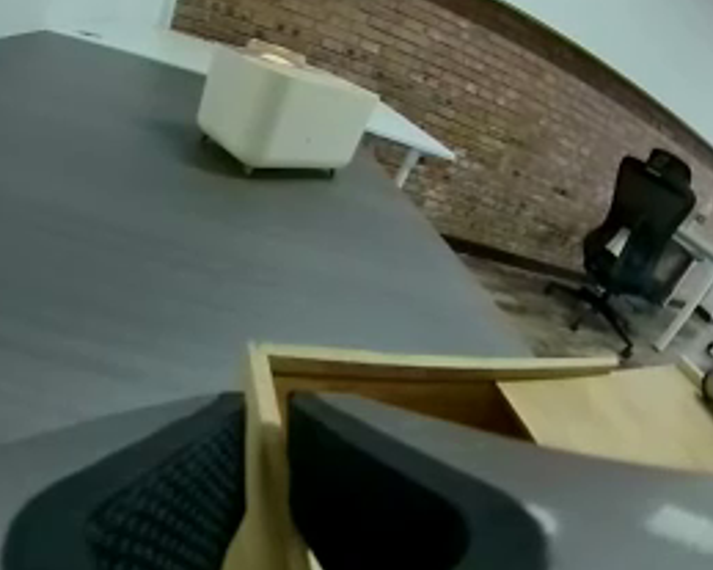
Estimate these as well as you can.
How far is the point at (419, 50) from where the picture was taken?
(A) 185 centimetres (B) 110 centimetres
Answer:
(A) 185 centimetres
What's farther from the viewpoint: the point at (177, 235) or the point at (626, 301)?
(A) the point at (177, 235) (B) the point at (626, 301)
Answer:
(B) the point at (626, 301)
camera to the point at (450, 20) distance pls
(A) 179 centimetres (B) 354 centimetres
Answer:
(A) 179 centimetres
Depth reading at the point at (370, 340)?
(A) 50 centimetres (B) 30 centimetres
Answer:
(B) 30 centimetres
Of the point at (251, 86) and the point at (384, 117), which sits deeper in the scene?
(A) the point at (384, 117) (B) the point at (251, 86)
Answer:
(A) the point at (384, 117)
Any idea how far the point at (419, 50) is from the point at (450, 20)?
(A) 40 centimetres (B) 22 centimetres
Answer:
(B) 22 centimetres
